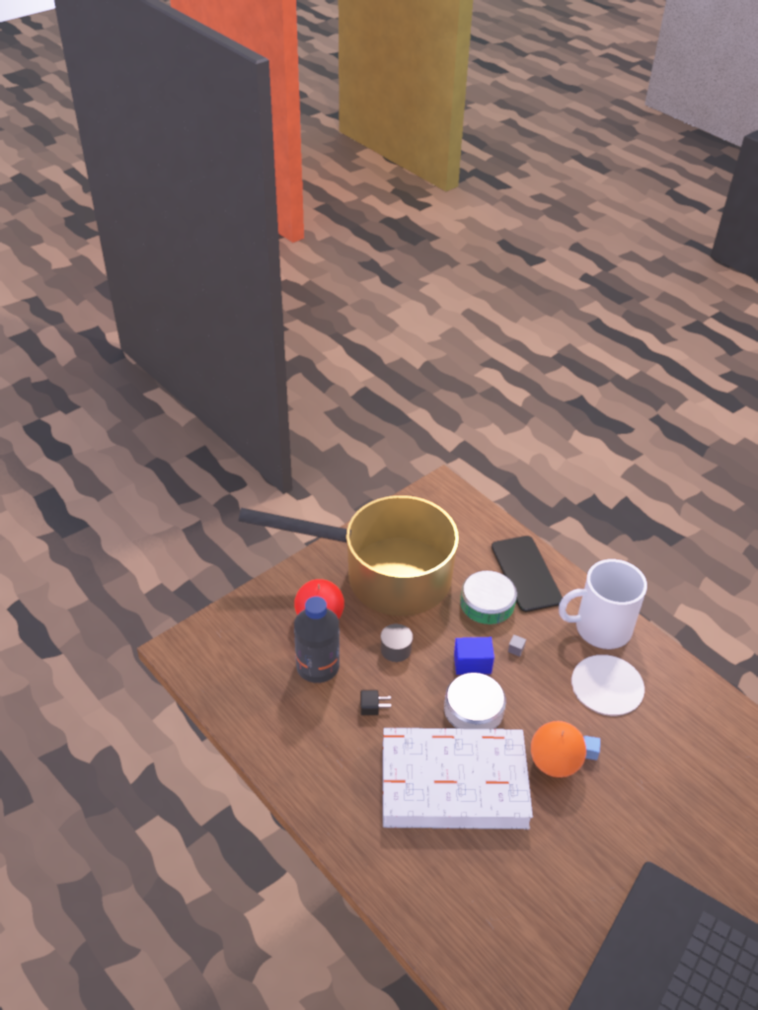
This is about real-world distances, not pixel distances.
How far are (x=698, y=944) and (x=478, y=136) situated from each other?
11.978ft

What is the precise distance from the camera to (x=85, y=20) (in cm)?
239.6

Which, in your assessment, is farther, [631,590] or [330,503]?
[330,503]

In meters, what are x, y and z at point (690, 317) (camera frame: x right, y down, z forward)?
(1.017, -0.614, 3.391)

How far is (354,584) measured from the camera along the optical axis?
1610 millimetres

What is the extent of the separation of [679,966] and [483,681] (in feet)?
1.438

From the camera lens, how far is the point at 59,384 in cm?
308.1

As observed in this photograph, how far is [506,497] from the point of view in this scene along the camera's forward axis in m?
2.782

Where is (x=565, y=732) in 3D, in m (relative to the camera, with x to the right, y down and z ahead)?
(0.247, 0.302, 1.380)

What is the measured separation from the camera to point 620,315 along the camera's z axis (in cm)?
339.0

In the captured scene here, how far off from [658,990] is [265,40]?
115.63 inches

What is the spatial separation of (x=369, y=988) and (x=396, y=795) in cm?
73.1

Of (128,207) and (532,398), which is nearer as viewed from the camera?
(128,207)

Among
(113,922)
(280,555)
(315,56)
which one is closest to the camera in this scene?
(113,922)

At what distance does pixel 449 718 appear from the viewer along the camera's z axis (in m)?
1.457

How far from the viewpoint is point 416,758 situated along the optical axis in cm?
138.8

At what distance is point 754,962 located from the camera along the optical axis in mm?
1227

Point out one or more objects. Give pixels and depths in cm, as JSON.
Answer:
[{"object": "cube", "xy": [516, 645], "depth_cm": 154.0}, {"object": "mug", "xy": [605, 614], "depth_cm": 151.1}]
